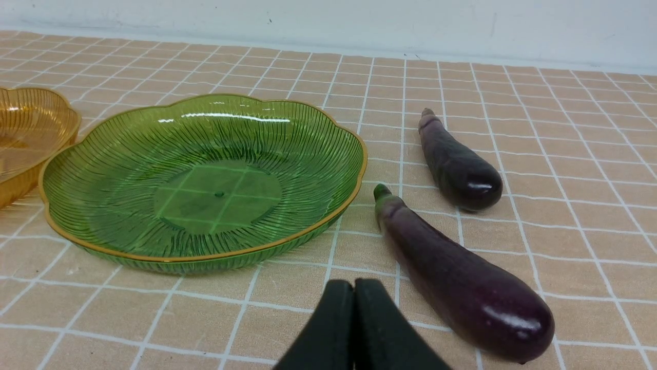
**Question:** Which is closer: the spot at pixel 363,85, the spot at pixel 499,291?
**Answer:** The spot at pixel 499,291

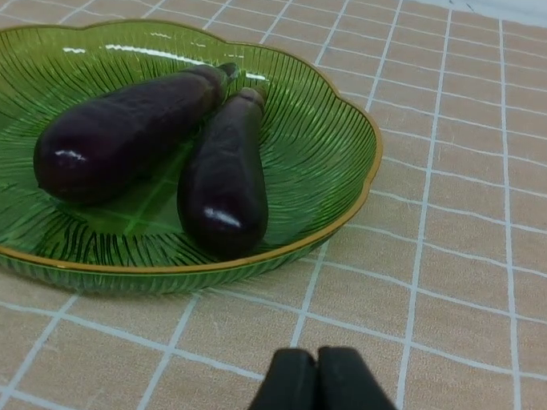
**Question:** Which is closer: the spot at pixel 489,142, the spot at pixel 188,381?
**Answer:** The spot at pixel 188,381

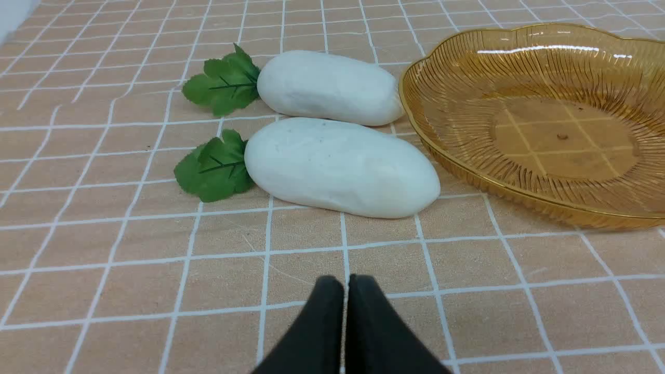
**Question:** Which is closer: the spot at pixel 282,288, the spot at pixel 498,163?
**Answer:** The spot at pixel 282,288

